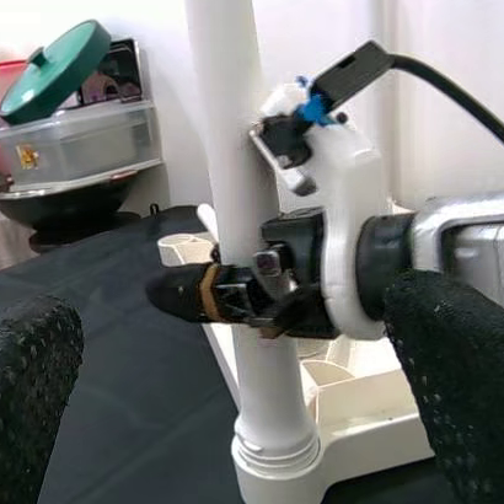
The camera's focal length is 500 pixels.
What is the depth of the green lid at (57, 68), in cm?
98.5
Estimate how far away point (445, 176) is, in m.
0.70
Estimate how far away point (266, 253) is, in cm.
22.5
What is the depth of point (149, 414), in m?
0.39
